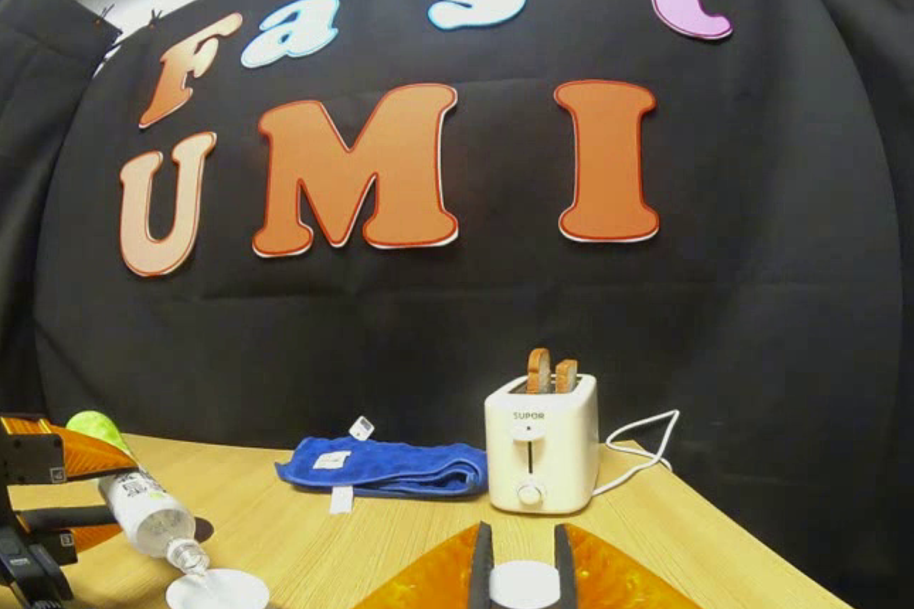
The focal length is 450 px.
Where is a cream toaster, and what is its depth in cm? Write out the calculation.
Pixel: (540, 444)
Opposite edges: (485, 432), (597, 432)
Span in pixels = 597 - 485 = 112 px
Physical span ≈ 12.6 cm
Distance from the camera = focal length × physical span / span in pixels = 450 × 12.6 / 112 = 50.6 cm
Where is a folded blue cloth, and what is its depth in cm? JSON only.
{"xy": [384, 465], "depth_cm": 60.4}
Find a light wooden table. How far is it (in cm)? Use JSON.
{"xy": [343, 543], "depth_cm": 41.9}
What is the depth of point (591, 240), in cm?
65.6
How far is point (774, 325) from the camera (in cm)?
60.2
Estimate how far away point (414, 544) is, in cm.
42.3
